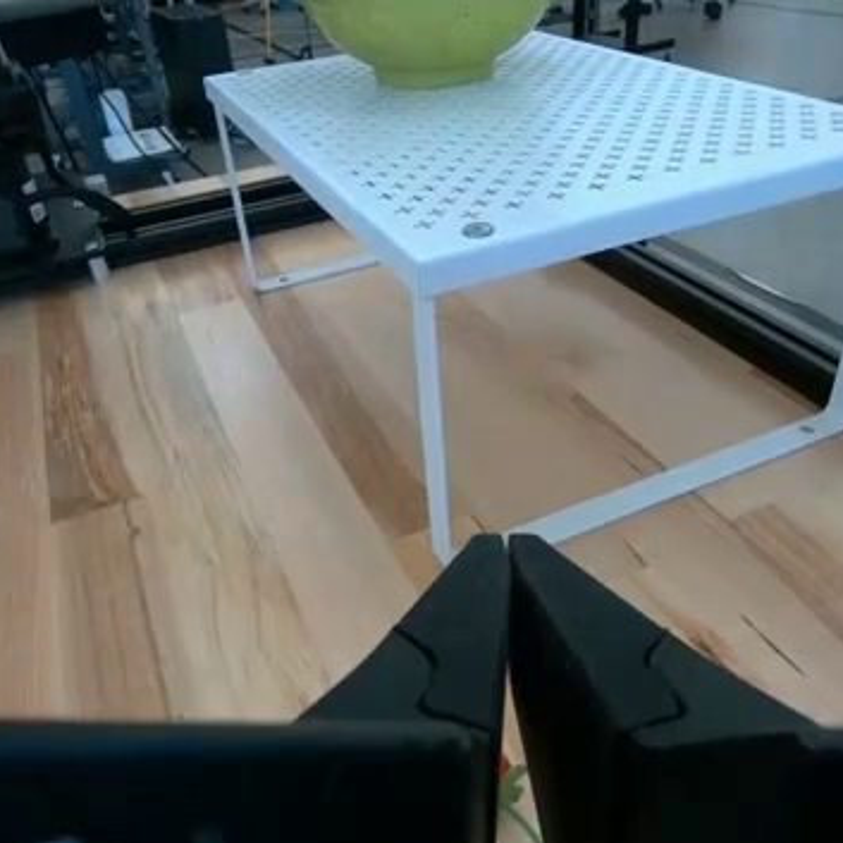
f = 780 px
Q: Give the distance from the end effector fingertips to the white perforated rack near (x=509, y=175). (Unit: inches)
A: 8.1 inches.
